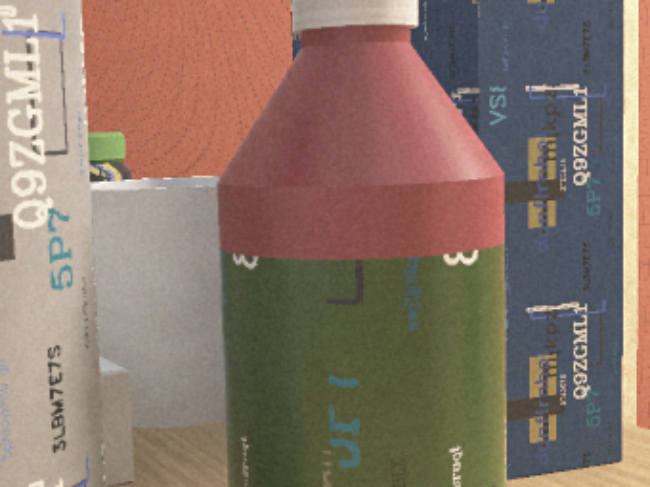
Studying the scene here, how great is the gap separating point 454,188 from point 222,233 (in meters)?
0.056

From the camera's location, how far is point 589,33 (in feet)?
1.272

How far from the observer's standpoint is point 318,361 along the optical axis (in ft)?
0.816

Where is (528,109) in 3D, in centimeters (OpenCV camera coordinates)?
(6.7, -4.4, 38.1)

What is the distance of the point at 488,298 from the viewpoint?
0.853ft

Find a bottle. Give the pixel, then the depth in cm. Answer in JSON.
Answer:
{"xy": [364, 350], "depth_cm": 24.7}

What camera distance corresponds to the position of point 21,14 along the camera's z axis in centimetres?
20.6

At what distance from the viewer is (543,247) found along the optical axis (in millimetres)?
388

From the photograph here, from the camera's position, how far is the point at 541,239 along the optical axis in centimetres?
38.7

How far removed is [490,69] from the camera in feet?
1.224

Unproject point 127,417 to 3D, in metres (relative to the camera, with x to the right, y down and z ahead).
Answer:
(-0.069, 0.061, 0.387)

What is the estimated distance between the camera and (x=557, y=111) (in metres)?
0.385
